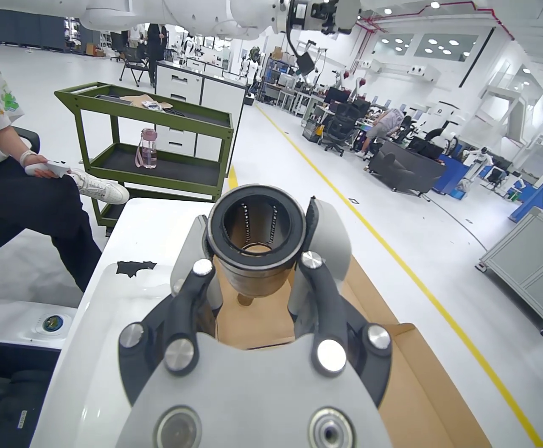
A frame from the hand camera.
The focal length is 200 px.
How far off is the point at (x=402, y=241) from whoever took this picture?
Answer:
roughly 1.919 meters
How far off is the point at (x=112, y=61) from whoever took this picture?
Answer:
roughly 4.293 meters
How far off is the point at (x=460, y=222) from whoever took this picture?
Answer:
roughly 2.677 meters
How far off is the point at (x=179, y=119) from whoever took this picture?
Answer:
roughly 0.825 meters
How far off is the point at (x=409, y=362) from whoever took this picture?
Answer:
roughly 0.411 meters
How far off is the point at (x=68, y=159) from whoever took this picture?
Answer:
roughly 1.645 meters
